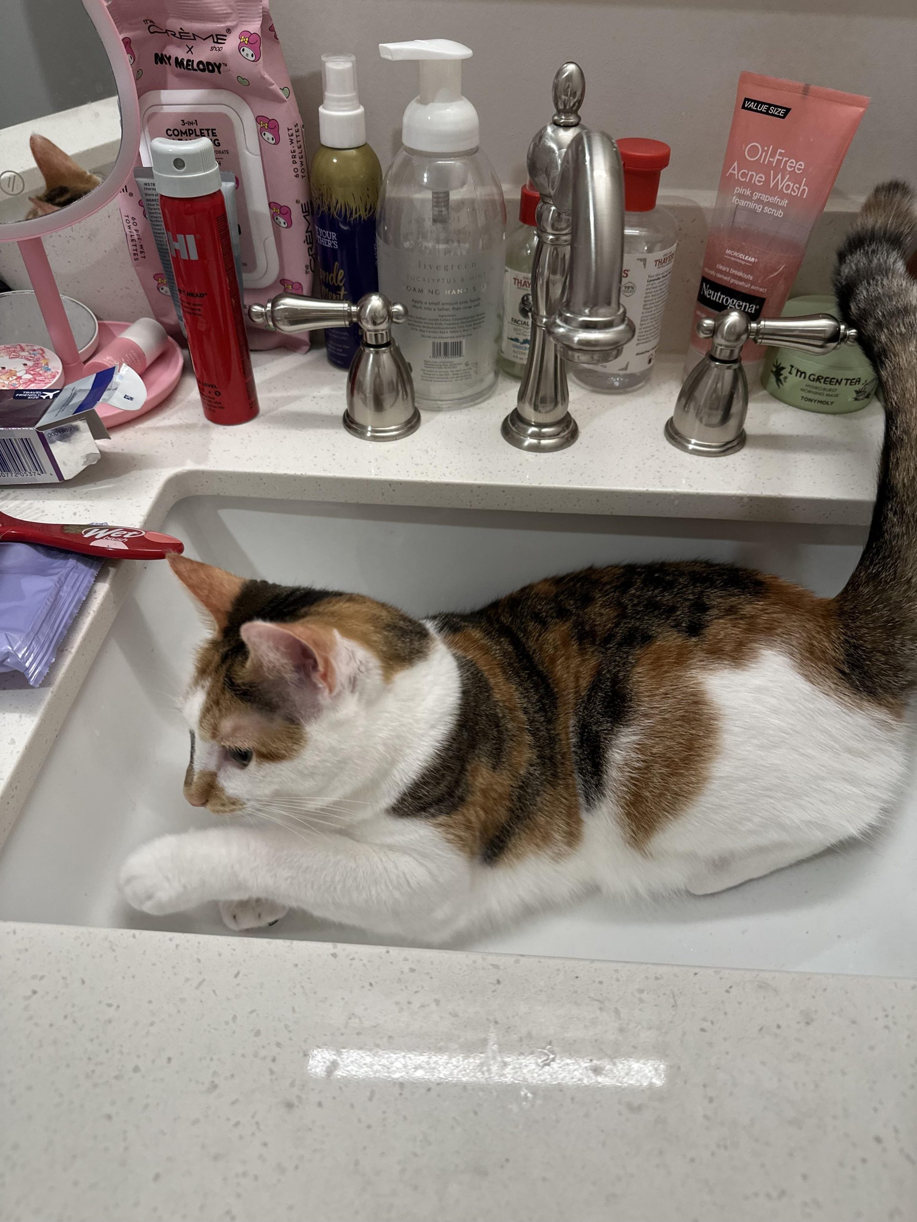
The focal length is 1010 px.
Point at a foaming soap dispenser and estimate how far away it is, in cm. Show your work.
Location: (442, 232)
Edges: (434, 38), (453, 405)
Span in the image = √((453 − 434)² + (405 − 38)²) = 367 px
True span ≈ 22.3 cm
Depth = focal length × true span ÷ span in the image = 1010 × 22.3 ÷ 367 = 61.4 cm
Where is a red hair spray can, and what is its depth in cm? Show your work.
Location: (204, 276)
Edges: (180, 142), (234, 423)
Span in the image = √((234 − 180)² + (423 − 142)²) = 286 px
True span ≈ 16.6 cm
Depth = focal length × true span ÷ span in the image = 1010 × 16.6 ÷ 286 = 58.6 cm
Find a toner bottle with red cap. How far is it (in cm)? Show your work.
Location: (638, 268)
Edges: (621, 393), (653, 141)
Span in the image = √((653 − 621)² + (393 − 141)²) = 254 px
True span ≈ 15.8 cm
Depth = focal length × true span ÷ span in the image = 1010 × 15.8 ÷ 254 = 62.8 cm
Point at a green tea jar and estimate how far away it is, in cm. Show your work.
Location: (819, 370)
Edges: (783, 310), (856, 411)
Span in the image = √((856 − 783)² + (411 − 310)²) = 125 px
True span ≈ 8.1 cm
Depth = focal length × true span ÷ span in the image = 1010 × 8.1 ÷ 125 = 65.4 cm
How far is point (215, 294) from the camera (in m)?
0.591
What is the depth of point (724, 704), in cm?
54.5
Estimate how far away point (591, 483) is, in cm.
61.5
